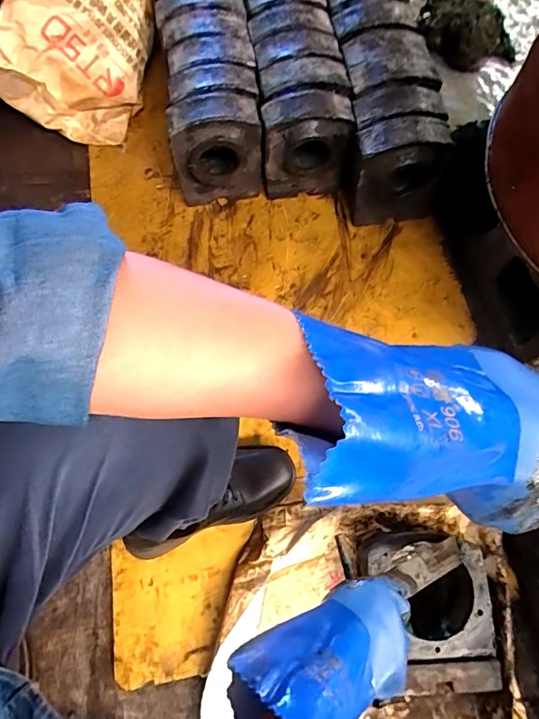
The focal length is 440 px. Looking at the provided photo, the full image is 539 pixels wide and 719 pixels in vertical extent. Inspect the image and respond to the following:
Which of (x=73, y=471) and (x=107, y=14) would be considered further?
(x=107, y=14)

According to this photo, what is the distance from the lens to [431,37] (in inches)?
34.84

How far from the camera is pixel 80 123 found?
0.99 metres

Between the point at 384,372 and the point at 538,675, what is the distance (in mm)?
669

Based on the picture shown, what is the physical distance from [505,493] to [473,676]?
46.6 centimetres

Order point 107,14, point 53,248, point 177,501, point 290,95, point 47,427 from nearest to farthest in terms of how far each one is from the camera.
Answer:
1. point 53,248
2. point 47,427
3. point 177,501
4. point 290,95
5. point 107,14

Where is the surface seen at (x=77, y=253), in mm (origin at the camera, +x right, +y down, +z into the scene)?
(-86, -48, 197)

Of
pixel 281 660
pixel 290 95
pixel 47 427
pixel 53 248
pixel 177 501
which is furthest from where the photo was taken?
pixel 290 95

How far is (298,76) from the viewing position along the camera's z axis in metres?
0.74

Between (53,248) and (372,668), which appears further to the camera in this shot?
(372,668)

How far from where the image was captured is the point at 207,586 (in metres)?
0.65

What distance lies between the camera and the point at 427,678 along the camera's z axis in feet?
1.78

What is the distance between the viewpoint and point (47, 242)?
0.20m

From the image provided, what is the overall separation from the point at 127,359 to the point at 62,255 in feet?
0.18

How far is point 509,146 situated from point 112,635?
0.86 m

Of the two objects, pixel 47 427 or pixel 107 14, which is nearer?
pixel 47 427

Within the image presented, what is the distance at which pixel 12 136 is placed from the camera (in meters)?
1.04

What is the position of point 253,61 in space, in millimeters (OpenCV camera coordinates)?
(-28, -525, 778)

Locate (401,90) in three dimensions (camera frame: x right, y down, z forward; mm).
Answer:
(215, -439, 720)

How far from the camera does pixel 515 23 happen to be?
0.97 metres

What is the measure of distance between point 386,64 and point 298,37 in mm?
162

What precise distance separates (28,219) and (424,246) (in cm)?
75.7

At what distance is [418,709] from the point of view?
0.59 meters
